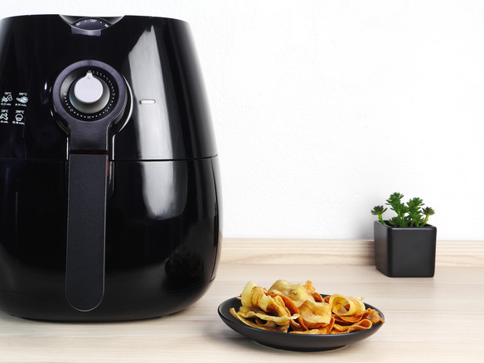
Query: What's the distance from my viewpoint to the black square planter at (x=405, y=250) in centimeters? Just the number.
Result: 128.8
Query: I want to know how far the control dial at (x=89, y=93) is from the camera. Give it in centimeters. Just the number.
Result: 99.8
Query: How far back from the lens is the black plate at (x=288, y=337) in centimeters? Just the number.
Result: 93.8
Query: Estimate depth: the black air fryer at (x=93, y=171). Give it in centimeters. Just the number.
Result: 98.9
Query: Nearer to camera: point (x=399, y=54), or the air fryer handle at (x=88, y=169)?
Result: air fryer handle at (x=88, y=169)
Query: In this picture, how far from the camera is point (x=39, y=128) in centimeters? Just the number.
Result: 100.4
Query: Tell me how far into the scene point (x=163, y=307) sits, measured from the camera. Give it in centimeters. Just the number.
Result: 103.8
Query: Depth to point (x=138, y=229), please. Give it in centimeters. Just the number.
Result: 100.7
